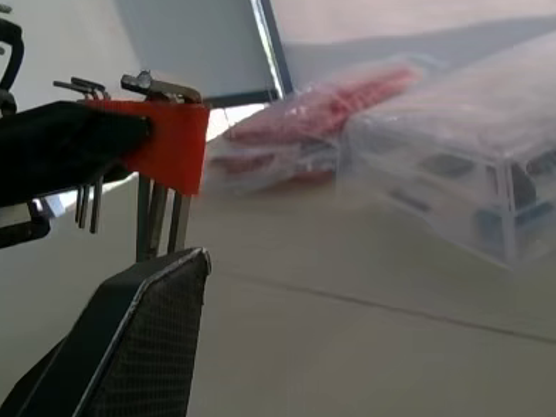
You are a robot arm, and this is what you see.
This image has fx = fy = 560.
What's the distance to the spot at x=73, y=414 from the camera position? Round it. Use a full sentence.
The estimated depth of the spot at x=73, y=414 from the camera is 0.06 meters.

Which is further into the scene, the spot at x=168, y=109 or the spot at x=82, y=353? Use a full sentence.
Between the spot at x=168, y=109 and the spot at x=82, y=353, the greater distance from the camera belongs to the spot at x=168, y=109.

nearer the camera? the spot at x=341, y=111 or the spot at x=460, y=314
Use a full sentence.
Of the spot at x=341, y=111 and the spot at x=460, y=314, the shallower in depth is the spot at x=460, y=314.

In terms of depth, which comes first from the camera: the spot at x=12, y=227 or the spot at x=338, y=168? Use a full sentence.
Comparing how far the spot at x=12, y=227 and the spot at x=338, y=168 are from the camera, the nearer is the spot at x=12, y=227.

